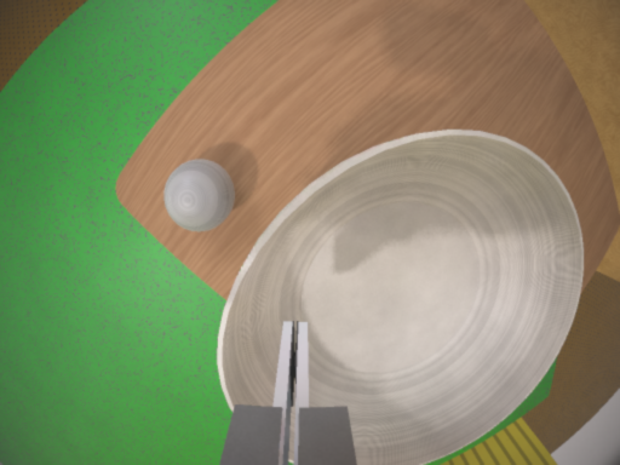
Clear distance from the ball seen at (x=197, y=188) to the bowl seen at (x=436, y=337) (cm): 2.9
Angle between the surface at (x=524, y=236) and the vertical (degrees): 31
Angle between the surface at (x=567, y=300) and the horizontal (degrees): 88
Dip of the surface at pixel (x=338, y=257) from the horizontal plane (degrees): 0
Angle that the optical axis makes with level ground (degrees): 75
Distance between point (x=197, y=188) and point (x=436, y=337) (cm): 20.2
